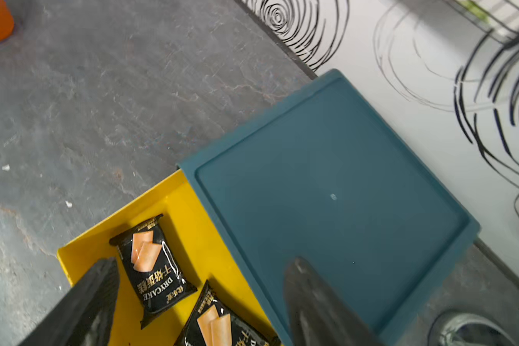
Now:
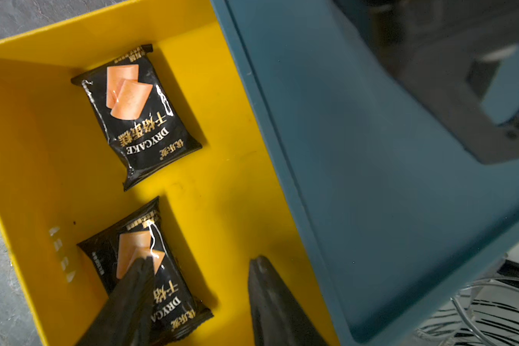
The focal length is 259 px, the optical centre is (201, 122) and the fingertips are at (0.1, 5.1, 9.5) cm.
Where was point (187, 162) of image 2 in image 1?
[185, 303]
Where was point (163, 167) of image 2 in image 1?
[169, 309]
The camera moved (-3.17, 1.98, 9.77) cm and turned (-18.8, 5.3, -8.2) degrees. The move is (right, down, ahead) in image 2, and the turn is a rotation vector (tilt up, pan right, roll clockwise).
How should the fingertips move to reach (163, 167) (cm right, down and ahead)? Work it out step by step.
In image 1: (169, 309)
Lens distortion: small, but non-square pixels can throw off triangulation
Depth ≈ 17.2 cm
Right of the camera ≈ -2.5 cm
Down from the camera ≈ 2.8 cm
Offset = (right, down, depth) - fingertips = (-2.5, 2.8, 17.2) - (0.1, 5.1, 9.5) = (-2.6, -2.3, 7.7) cm
Between the fingers? no
